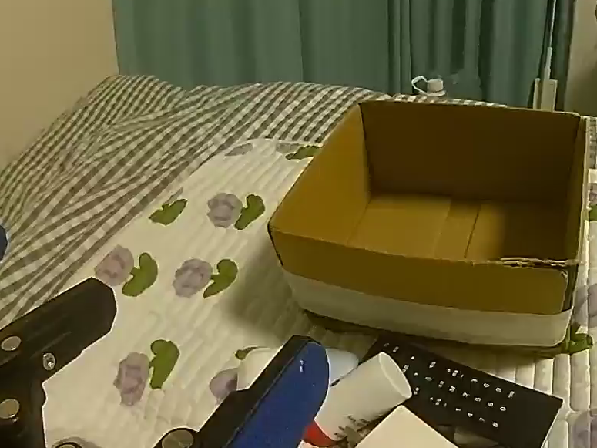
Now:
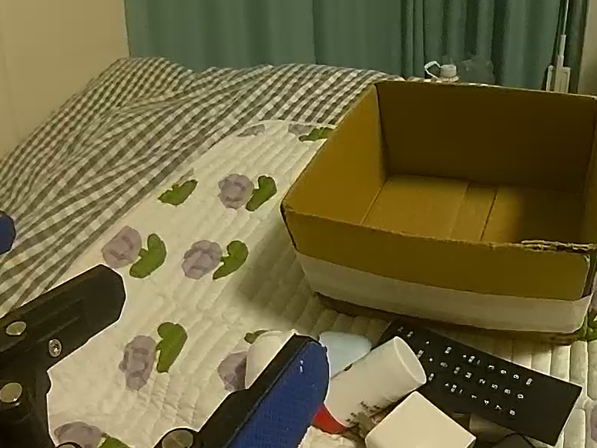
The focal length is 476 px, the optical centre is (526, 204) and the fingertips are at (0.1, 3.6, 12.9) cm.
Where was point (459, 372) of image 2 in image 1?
[443, 385]
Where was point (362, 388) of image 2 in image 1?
[349, 402]
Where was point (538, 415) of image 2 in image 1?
[520, 426]
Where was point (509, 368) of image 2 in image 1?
[492, 382]
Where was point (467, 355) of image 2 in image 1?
[451, 370]
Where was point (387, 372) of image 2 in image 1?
[373, 387]
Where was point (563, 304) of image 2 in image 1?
[543, 318]
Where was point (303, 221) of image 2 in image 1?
[290, 241]
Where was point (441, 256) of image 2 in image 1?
[424, 273]
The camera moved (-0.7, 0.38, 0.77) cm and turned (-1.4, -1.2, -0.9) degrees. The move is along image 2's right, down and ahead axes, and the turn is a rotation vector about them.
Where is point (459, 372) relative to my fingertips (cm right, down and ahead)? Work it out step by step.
Match in image 1: (443, 385)
Lens distortion: too large to triangulate
Estimated depth ≈ 29.2 cm
Right of the camera ≈ -4.3 cm
Down from the camera ≈ 10.8 cm
Offset = (right, down, depth) - fingertips = (-4.3, 10.8, 29.2) - (0.1, 3.6, 12.9) = (-4.4, 7.2, 16.3) cm
If I closed now, would that point be between the fingertips? no
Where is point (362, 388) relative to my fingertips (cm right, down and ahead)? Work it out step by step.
Match in image 1: (349, 402)
Lens distortion: too large to triangulate
Estimated depth ≈ 26.8 cm
Right of the camera ≈ -10.2 cm
Down from the camera ≈ 11.4 cm
Offset = (right, down, depth) - fingertips = (-10.2, 11.4, 26.8) - (0.1, 3.6, 12.9) = (-10.3, 7.8, 13.9) cm
If I closed now, would that point be between the fingertips? no
